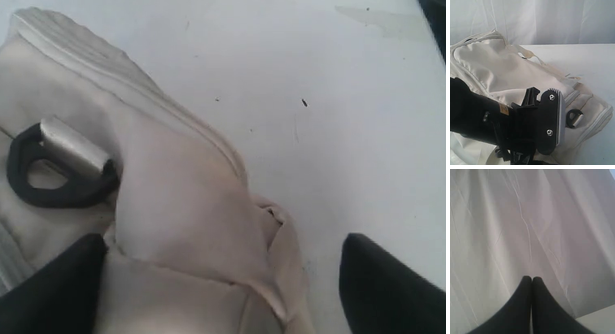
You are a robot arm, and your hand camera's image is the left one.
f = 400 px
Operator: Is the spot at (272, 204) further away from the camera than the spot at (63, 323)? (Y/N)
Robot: Y
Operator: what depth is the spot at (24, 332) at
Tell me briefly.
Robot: From where the picture was taken, the spot at (24, 332) is about 7.2 centimetres away.
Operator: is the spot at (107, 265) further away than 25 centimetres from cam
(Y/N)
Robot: N
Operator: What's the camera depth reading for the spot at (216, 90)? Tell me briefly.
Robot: The distance from the camera to the spot at (216, 90) is 30.7 centimetres.
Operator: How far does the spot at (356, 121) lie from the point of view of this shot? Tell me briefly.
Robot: Seen from the camera, the spot at (356, 121) lies at a depth of 26.1 centimetres.
